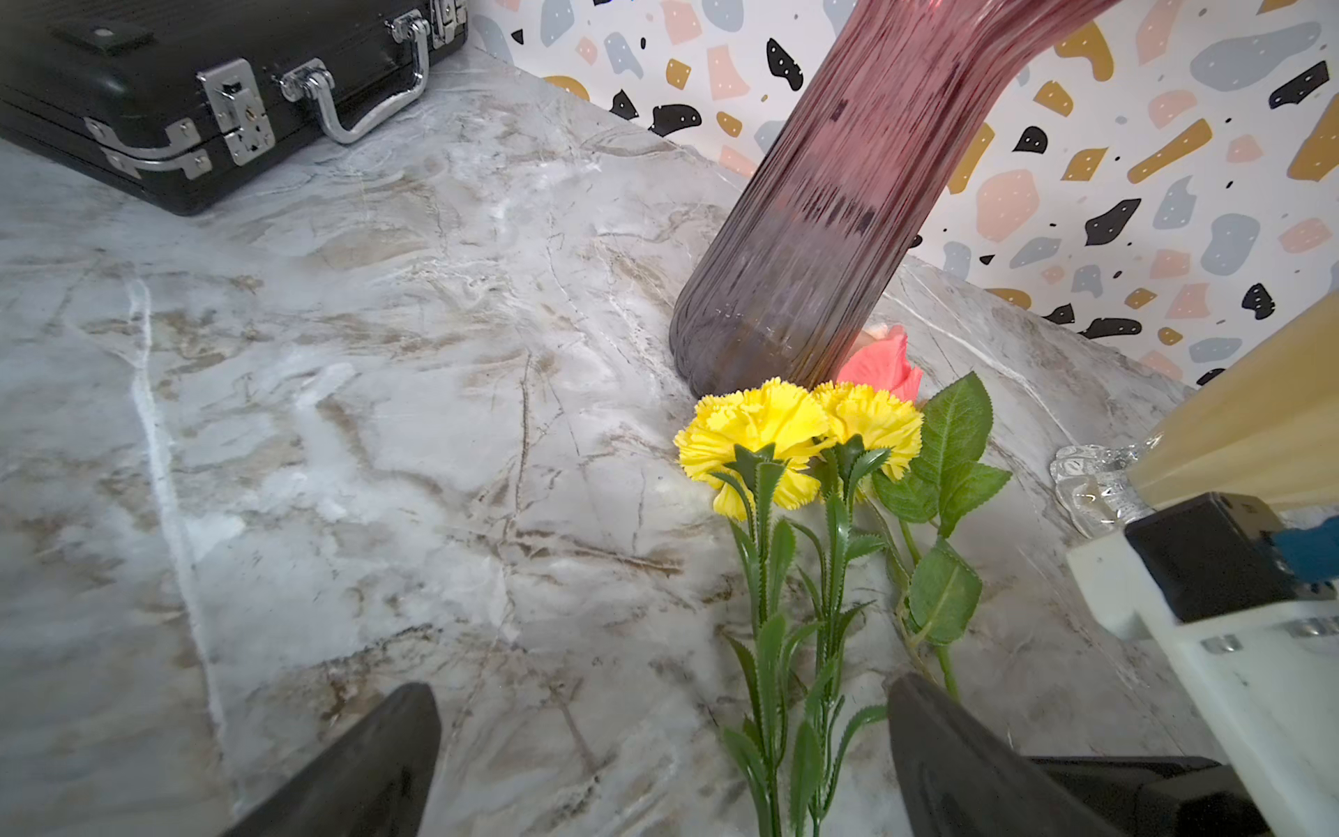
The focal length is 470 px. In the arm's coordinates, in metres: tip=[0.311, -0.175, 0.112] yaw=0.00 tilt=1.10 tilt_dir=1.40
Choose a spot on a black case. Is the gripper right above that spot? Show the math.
Black case: pixel (118, 74)
Where the gripper would land: (576, 738)
Offset right in the image: about -0.226 m
Offset up in the image: about 0.220 m
Image right, in the arm's axes = (cos(yaw), sin(yaw)) = (cos(0.00), sin(0.00)) = (1.000, 0.000)
Image up, in the arm's axes = (-sin(yaw), cos(yaw)) = (0.000, 1.000)
Move = offset right * image right + offset up * image up = -0.226 * (1.000, 0.000) + 0.220 * (0.000, 1.000) = (-0.226, 0.220) m
Goal = tip + move = (0.311, -0.175) + (-0.226, 0.220) = (0.085, 0.045) m
Length of the move = sqrt((-0.226)^2 + 0.220^2) = 0.315 m
Lined up (within 0.02 m)? 0.315 >= 0.02, so no
